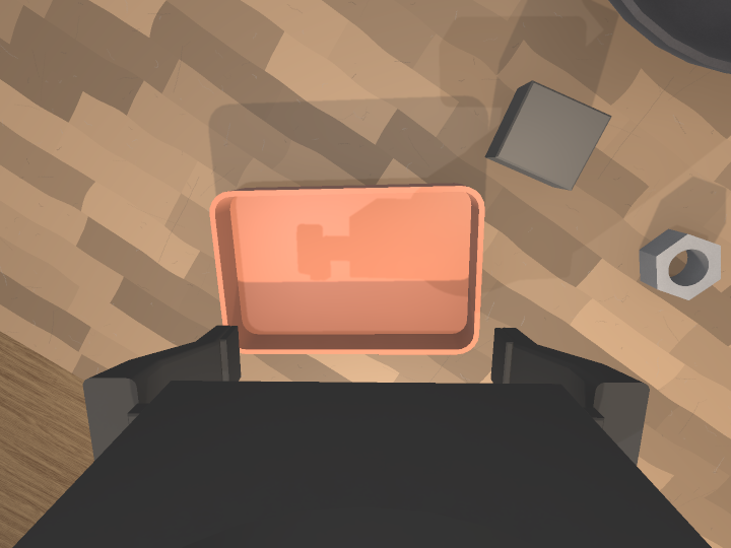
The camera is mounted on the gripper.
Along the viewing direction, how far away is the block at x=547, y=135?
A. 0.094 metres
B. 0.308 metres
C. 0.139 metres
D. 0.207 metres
D
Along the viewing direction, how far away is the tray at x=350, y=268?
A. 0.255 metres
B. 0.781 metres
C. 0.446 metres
A
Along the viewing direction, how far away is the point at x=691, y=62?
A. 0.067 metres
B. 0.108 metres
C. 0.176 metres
C
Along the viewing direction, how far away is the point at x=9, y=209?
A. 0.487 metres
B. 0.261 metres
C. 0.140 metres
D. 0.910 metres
B
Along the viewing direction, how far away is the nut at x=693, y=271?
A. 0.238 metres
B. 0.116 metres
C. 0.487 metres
A
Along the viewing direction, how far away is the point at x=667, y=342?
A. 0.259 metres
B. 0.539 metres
A
